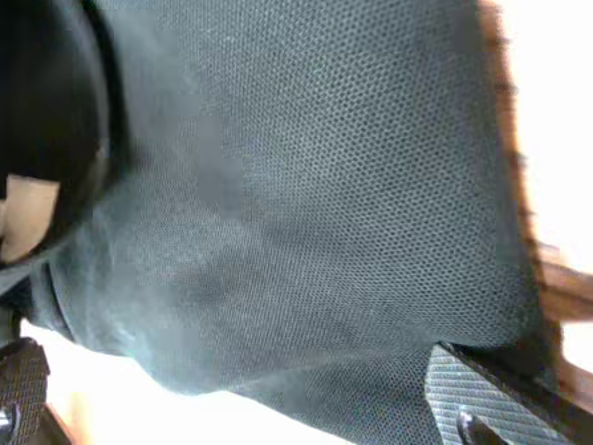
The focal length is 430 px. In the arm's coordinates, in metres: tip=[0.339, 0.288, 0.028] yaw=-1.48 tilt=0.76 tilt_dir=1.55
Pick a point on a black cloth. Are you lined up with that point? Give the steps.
Black cloth: pixel (292, 246)
Spot straight below the gripper: (310, 310)
Offset right in the image ≈ -0.006 m
Offset up in the image ≈ 0.017 m
Image right, in the arm's axes = (cos(yaw), sin(yaw)) = (cos(-1.48), sin(-1.48)) = (0.091, -0.996)
Image up, in the arm's axes = (-sin(yaw), cos(yaw)) = (0.996, 0.091)
Move = offset right × image right + offset up × image up = -0.006 × (0.091, -0.996) + 0.017 × (0.996, 0.091) = (0.016, 0.008) m
New position = tip + move = (0.339, 0.288) + (0.016, 0.008) = (0.355, 0.296) m
Distance to move = √(0.016² + 0.008²) = 0.018 m
Lined up (within 0.02 m)? 0.018 < 0.02, so yes
